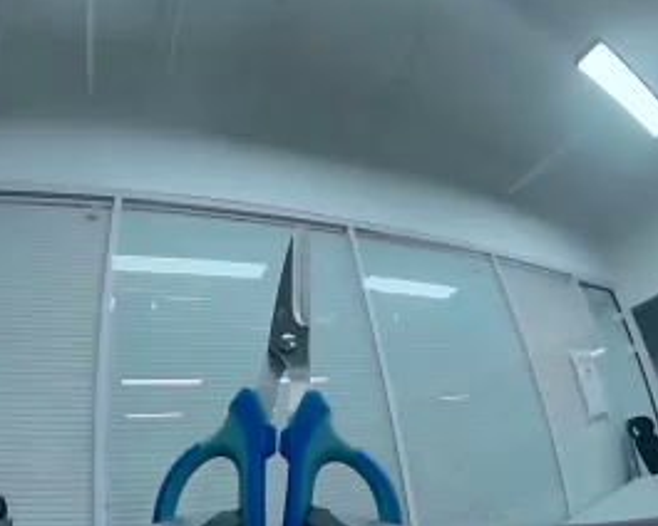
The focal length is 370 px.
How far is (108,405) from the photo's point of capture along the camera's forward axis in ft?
3.239

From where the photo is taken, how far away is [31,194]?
123.5 centimetres

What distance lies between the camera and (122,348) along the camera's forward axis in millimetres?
1110

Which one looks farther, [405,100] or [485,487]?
[405,100]

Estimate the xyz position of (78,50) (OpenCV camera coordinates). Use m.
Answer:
(-1.287, -1.206, 1.679)

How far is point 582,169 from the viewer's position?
11.995 feet

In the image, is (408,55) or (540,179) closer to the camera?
(408,55)

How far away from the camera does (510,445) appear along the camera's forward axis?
1.662m

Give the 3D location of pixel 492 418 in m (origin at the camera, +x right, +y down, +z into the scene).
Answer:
(0.827, 0.733, 1.701)

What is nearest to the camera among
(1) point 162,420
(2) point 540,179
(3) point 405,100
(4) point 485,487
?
(1) point 162,420

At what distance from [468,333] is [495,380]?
11.22 inches

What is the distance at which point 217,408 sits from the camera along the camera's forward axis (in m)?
1.152

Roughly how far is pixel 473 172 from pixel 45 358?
10.050ft

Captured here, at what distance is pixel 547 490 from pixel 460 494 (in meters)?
0.665

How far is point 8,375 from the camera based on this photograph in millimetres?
879

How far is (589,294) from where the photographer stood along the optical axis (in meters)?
3.079

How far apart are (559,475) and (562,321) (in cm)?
115.4
